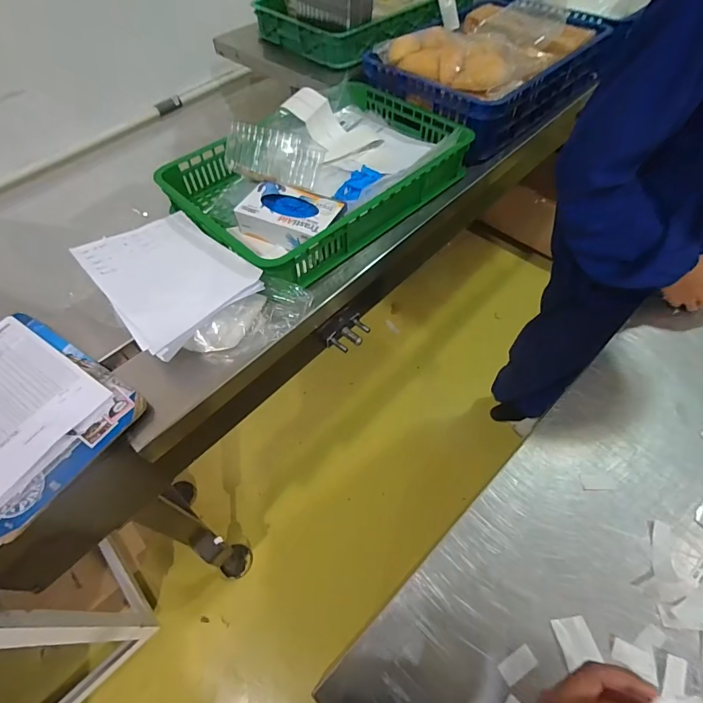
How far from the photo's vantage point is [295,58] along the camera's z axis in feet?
3.54

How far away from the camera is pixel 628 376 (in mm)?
668

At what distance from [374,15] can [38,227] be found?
3.965 ft

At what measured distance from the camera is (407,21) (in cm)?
106.2

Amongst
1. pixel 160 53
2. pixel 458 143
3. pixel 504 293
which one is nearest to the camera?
pixel 458 143

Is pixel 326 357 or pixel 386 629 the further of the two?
pixel 326 357

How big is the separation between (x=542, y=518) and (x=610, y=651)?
0.499 ft

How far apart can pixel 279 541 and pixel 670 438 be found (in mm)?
1125

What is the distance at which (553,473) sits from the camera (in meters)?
0.59

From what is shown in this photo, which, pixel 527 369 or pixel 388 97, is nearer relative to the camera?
pixel 388 97

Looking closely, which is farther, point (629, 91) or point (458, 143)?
point (458, 143)

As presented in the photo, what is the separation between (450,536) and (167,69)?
1775 mm

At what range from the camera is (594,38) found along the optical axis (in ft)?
3.40

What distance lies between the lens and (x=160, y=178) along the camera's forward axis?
80.3cm

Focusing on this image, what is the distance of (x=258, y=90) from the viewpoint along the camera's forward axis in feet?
5.06

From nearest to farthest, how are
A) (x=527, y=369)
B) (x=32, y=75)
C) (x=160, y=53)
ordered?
1. (x=527, y=369)
2. (x=32, y=75)
3. (x=160, y=53)

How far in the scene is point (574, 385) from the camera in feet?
2.19

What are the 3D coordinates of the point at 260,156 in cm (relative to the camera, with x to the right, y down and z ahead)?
(-21.4, -46.0, 93.3)

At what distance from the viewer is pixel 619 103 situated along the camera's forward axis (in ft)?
1.79

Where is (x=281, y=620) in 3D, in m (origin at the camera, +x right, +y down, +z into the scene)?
(-0.212, 0.815, 1.198)

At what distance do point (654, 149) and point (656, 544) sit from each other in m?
0.55

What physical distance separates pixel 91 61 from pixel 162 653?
1.90m

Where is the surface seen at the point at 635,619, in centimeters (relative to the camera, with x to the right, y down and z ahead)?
(34.5, 32.5, 48.0)
